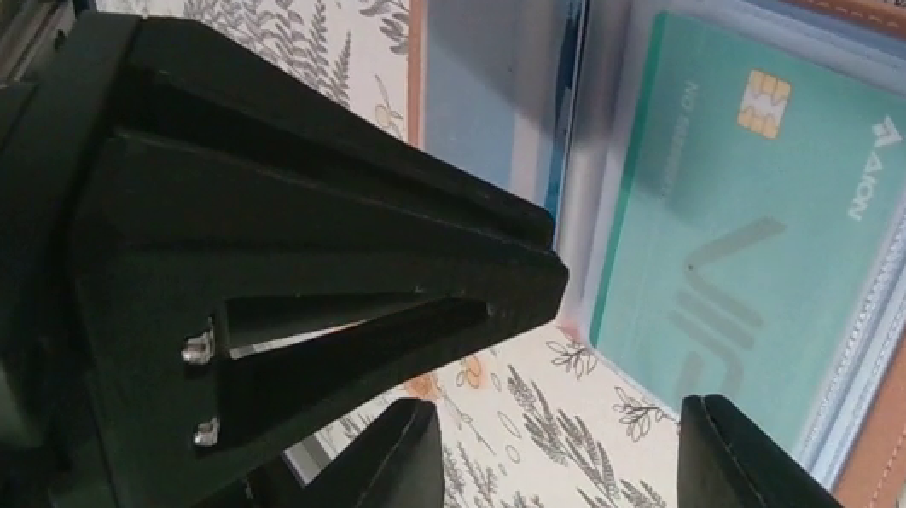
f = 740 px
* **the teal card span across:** 5.4 cm
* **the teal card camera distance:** 12.9 cm
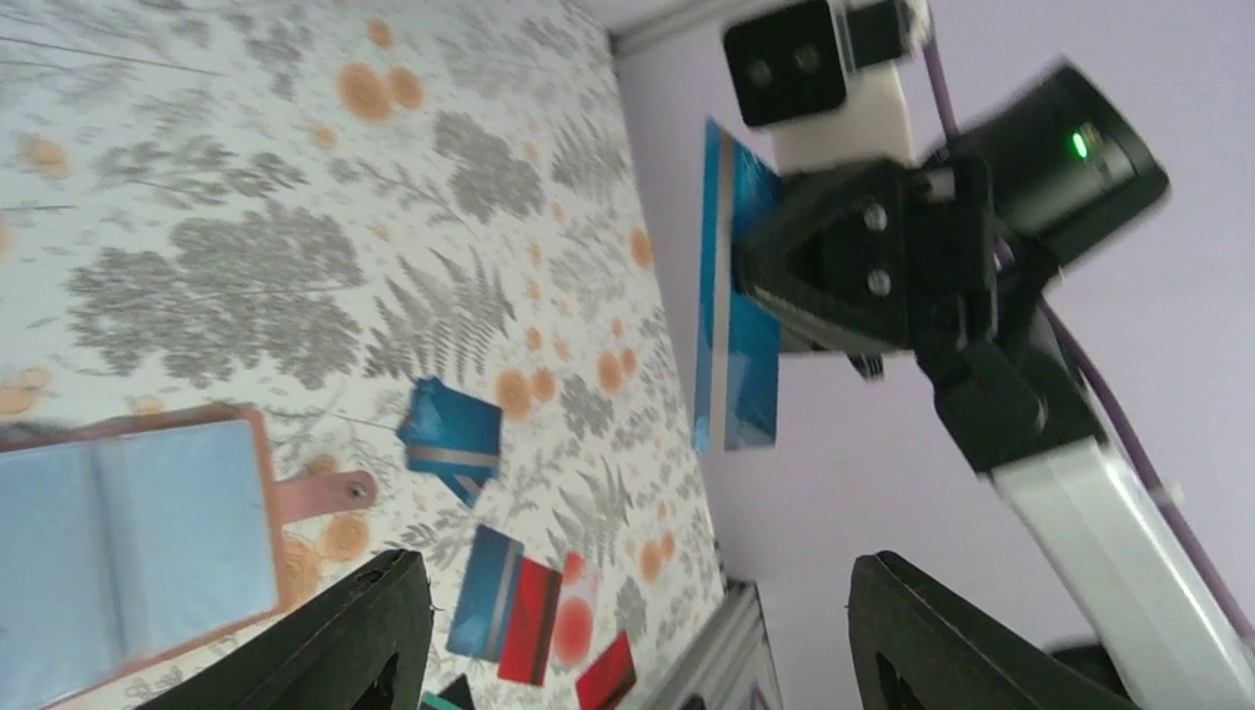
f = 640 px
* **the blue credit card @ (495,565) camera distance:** 46.4 cm
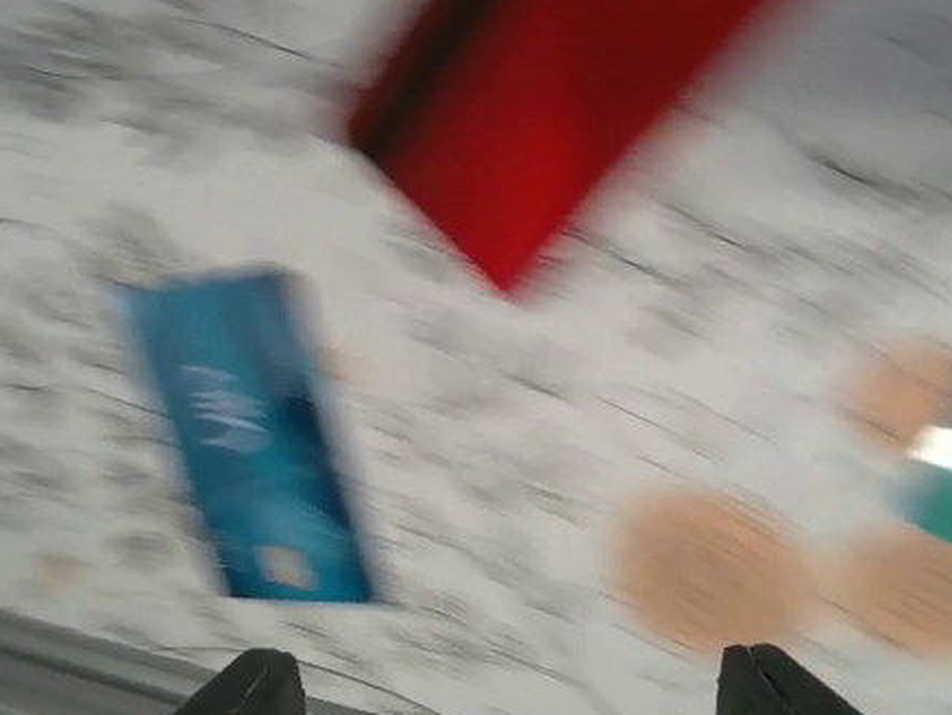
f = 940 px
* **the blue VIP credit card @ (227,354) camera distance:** 21.7 cm
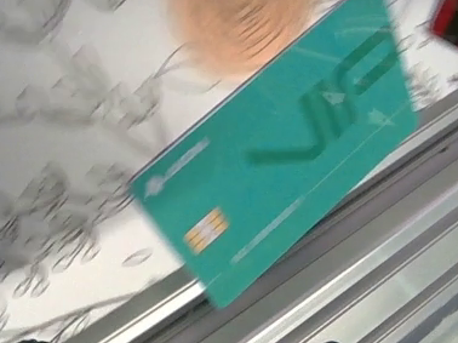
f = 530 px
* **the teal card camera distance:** 13.9 cm
